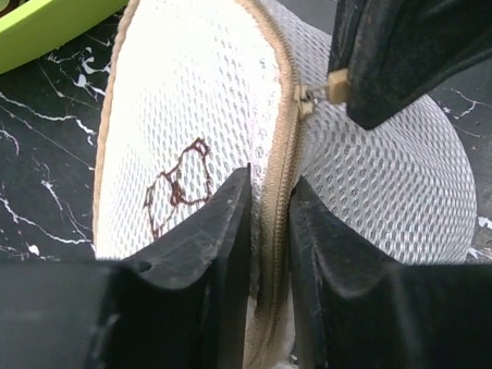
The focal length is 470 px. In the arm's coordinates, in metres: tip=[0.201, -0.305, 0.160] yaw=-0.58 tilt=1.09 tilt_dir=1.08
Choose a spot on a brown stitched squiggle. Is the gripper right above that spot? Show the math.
Brown stitched squiggle: pixel (198, 150)
Spot straight below the gripper: (316, 201)
Offset right in the image: about -0.024 m
Offset up in the image: about 0.011 m
Image right, in the arm's axes = (cos(yaw), sin(yaw)) = (cos(-0.58), sin(-0.58)) = (0.836, -0.548)
Image up, in the arm's axes = (-sin(yaw), cos(yaw)) = (0.548, 0.836)
Move = offset right * image right + offset up * image up = -0.024 * (0.836, -0.548) + 0.011 * (0.548, 0.836) = (-0.014, 0.022) m
New position = tip + move = (0.201, -0.305) + (-0.014, 0.022) = (0.187, -0.283) m
Length of the move = sqrt((-0.014)^2 + 0.022^2) = 0.026 m
Lined up (within 0.02 m)? 0.026 >= 0.02, so no
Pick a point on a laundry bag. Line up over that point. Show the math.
Laundry bag: pixel (211, 112)
Spot straight below the gripper: (316, 201)
Offset right in the image: about -0.018 m
Offset up in the image: about 0.022 m
Image right, in the arm's axes = (cos(yaw), sin(yaw)) = (cos(-0.58), sin(-0.58)) = (0.836, -0.548)
Image up, in the arm's axes = (-sin(yaw), cos(yaw)) = (0.548, 0.836)
Move = offset right * image right + offset up * image up = -0.018 * (0.836, -0.548) + 0.022 * (0.548, 0.836) = (-0.003, 0.028) m
New position = tip + move = (0.201, -0.305) + (-0.003, 0.028) = (0.198, -0.277) m
Length of the move = sqrt((-0.003)^2 + 0.028^2) = 0.028 m
Already lined up (within 0.02 m)? 0.028 >= 0.02, so no
